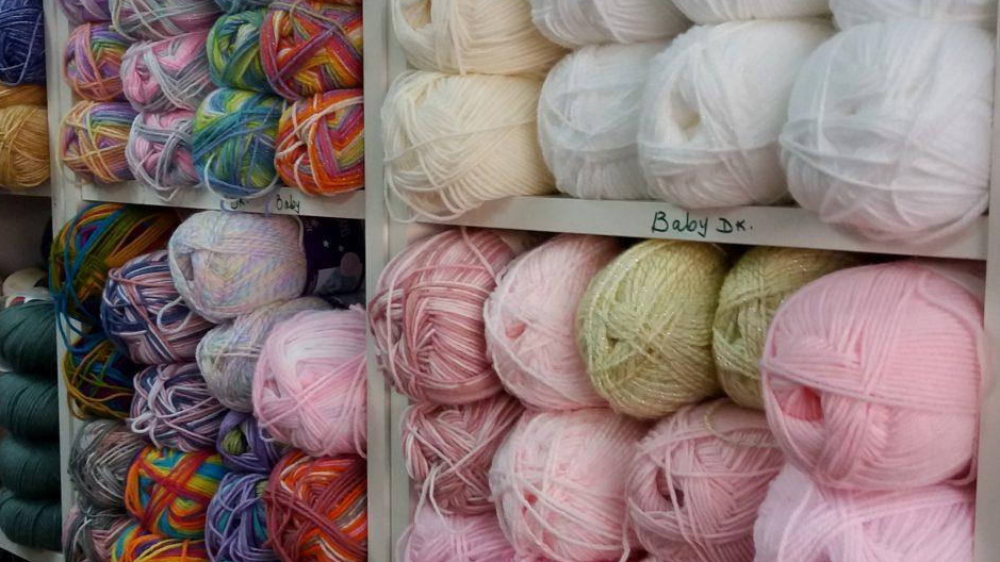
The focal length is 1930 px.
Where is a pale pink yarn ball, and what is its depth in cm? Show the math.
Position in the image: (879, 378)
Edges: (849, 485), (908, 263)
Size in the image = sqrt((908 - 849)^2 + (485 - 263)^2) = 230 px
Actual size: about 9.5 cm
Distance = focal length * actual size / size in the image = 1930 * 9.5 / 230 = 79.7 cm
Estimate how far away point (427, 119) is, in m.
0.948
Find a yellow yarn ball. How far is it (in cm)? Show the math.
Position in the image: (653, 327)
Edges: (632, 415), (674, 242)
Size in the image = sqrt((674 - 632)^2 + (415 - 242)^2) = 178 px
Actual size: about 8.1 cm
Distance = focal length * actual size / size in the image = 1930 * 8.1 / 178 = 87.8 cm
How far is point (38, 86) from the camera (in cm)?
129.1
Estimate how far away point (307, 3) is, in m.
1.038
